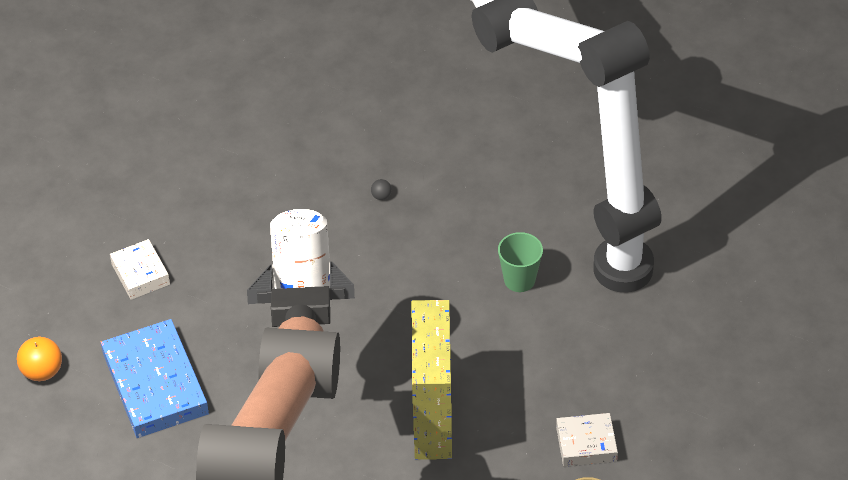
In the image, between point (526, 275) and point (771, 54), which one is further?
point (771, 54)

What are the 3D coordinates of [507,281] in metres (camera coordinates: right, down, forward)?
(0.139, 0.069, 3.783)

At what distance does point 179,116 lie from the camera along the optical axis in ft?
13.336

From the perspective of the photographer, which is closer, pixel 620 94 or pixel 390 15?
pixel 620 94

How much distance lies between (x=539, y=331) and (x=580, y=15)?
0.741 meters

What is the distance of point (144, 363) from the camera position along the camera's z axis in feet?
12.045

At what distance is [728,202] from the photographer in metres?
3.913

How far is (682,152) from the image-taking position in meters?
3.988

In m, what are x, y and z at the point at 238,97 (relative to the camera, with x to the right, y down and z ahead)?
(-0.333, -0.256, 4.092)

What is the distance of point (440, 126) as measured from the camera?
4.038 metres

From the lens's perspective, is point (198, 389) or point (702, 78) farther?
point (702, 78)

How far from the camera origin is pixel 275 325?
3293 millimetres

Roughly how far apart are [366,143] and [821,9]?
89.5cm

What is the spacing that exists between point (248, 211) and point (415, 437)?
1.958 feet

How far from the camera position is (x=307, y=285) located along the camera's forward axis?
341.2 centimetres

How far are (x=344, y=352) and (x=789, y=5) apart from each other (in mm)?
1131

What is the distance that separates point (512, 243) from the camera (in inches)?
148.92
